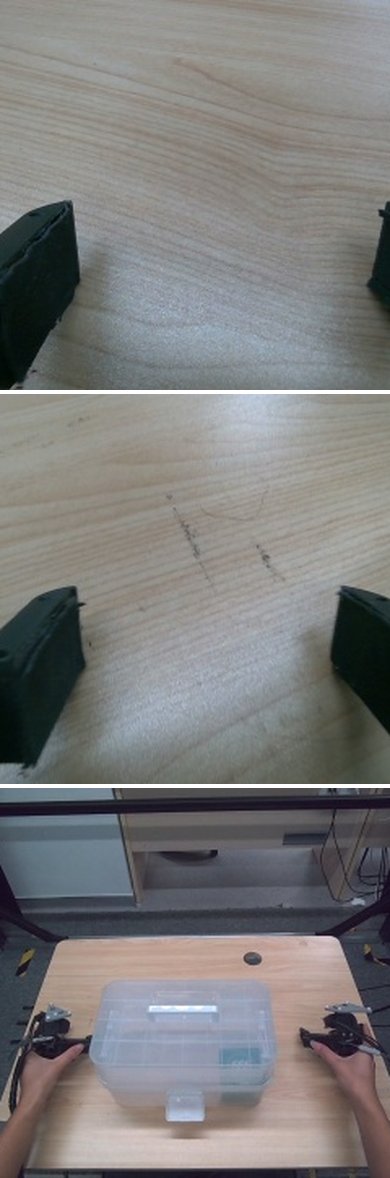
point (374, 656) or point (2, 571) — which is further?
point (2, 571)

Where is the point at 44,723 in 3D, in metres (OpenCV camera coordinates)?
(-0.030, 0.027, 0.068)

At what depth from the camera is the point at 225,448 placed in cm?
14.5

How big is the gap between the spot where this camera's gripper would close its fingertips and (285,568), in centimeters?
3.2

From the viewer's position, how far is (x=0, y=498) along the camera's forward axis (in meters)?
0.128

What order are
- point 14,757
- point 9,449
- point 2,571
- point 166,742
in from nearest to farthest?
point 14,757 → point 166,742 → point 2,571 → point 9,449

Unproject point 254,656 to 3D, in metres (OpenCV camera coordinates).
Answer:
(0.017, 0.020, 0.106)

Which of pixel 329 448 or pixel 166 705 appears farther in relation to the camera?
pixel 329 448

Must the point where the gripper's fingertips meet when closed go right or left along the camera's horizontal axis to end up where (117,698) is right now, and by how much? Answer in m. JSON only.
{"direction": "left", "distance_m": 0.023}

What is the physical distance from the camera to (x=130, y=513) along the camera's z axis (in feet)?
0.420

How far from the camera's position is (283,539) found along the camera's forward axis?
0.413 ft

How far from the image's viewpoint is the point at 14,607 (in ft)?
0.356

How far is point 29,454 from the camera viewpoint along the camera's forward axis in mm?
139

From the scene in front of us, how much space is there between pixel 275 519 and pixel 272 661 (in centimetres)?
5.3

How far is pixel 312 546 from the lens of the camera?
0.125 meters

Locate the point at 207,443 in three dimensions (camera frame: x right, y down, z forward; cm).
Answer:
(0.5, -6.0, 14.6)

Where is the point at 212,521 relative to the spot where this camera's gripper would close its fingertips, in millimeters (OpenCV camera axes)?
(4, -32, 14)

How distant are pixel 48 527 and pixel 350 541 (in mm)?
107

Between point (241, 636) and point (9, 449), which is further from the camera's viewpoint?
point (9, 449)

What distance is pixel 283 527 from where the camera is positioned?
0.421 ft

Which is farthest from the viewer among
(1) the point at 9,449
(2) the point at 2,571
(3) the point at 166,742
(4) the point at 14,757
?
(1) the point at 9,449

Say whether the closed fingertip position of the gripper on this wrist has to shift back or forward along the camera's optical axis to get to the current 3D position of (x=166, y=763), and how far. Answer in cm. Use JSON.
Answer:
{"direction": "back", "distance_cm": 2.3}

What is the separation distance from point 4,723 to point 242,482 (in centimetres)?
11.3

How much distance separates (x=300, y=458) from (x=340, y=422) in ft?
0.099

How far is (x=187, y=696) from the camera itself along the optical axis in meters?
0.099

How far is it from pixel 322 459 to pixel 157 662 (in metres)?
0.105

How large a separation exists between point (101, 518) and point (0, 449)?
57mm
